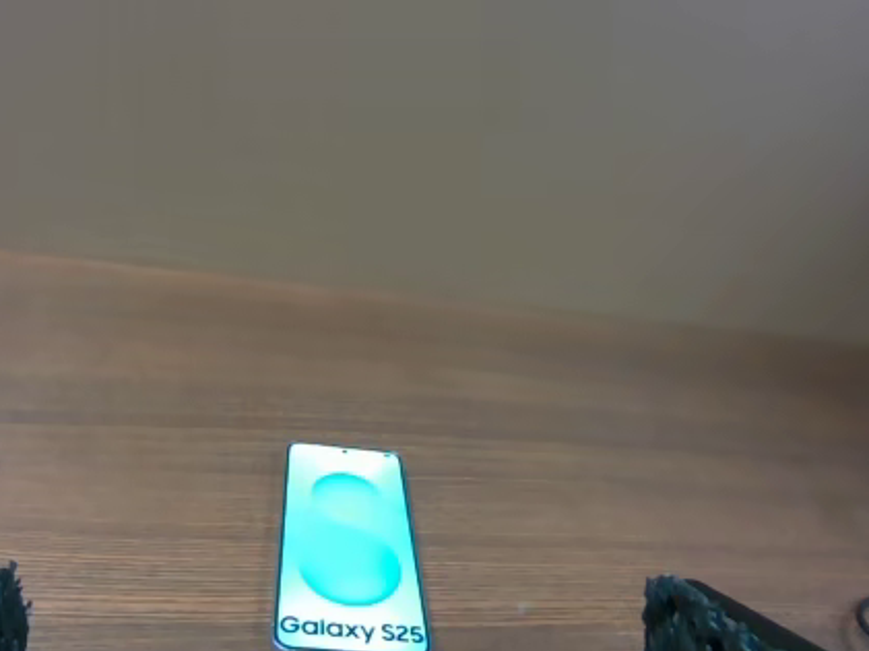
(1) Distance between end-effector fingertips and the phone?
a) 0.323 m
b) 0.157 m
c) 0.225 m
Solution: c
